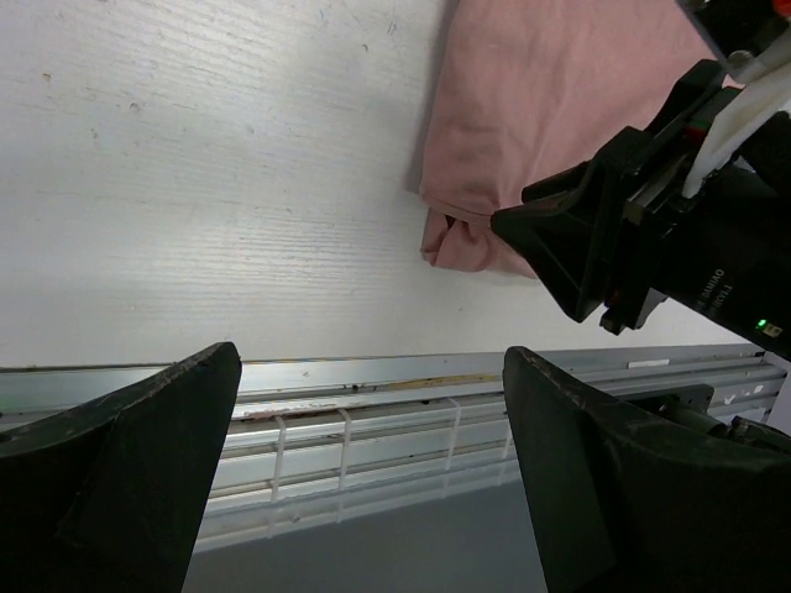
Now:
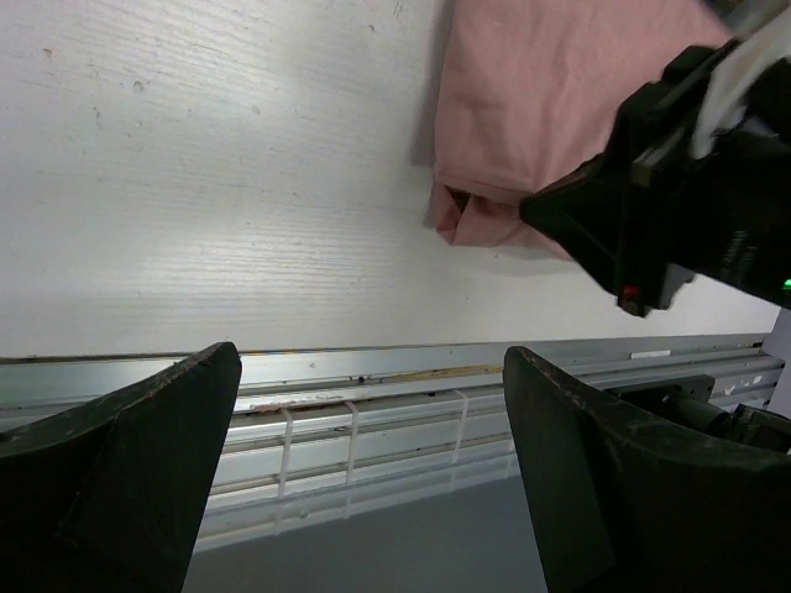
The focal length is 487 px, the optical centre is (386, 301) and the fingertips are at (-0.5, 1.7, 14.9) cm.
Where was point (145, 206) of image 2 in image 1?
[140, 223]
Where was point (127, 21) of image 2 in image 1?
[124, 45]
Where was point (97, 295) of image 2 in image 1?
[93, 306]
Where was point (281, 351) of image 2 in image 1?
[274, 360]
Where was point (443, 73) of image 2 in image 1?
[436, 94]
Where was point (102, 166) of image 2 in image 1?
[99, 185]
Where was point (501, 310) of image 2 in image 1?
[495, 321]
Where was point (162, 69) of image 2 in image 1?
[158, 91]
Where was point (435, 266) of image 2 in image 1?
[427, 280]
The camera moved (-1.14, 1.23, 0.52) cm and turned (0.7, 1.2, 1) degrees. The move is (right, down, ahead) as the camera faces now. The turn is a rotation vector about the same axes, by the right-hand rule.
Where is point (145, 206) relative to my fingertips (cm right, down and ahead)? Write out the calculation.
Match in image 1: (140, 223)
Lens distortion: small
Without the rotation = (140, 223) rotated by (-0.7, -1.2, -1) degrees = (126, 233)
Shift in y = 233 - 206 = 27 px
Pixels from centre = 233 - 301 = -68 px
Depth = (focal length · move down - pixels from centre · move ahead) / shift = (487 · 1.23 - (-68) · 0.52) / 27 = (599.01 - (-35.36)) / 27 = 634.37 / 27 = 23.5 cm
Right of the camera = (x - centre x) · depth / focal length = (145 - 386) · 23.5 / 487 = -11.6 cm
Down from the camera = (y - centre y) · depth / focal length = (206 - 301) · 23.5 / 487 = -4.6 cm
Offset = (right, down, depth) - fingertips = (-11.6, -4.6, 23.5) - (-0.5, 1.7, 14.9) = (-11.1, -6.3, 8.6) cm
Would the fingertips close on that exact spot? no
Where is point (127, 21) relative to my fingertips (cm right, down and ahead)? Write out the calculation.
Match in image 1: (124, 45)
Lens distortion: small
Without the rotation = (124, 45) rotated by (-0.7, -1.2, -1) degrees = (108, 54)
Shift in y = 54 - 21 = 33 px
Pixels from centre = 54 - 301 = -247 px
Depth = (focal length · move down - pixels from centre · move ahead) / shift = (487 · 1.23 - (-247) · 0.52) / 33 = (599.01 - (-128.44)) / 33 = 727.45 / 33 = 22.0 cm
Right of the camera ≈ -11.8 cm
Down from the camera ≈ -12.8 cm
Offset = (right, down, depth) - fingertips = (-11.8, -12.8, 22.0) - (-0.5, 1.7, 14.9) = (-11.3, -14.5, 7.1) cm
Would the fingertips close on that exact spot? no
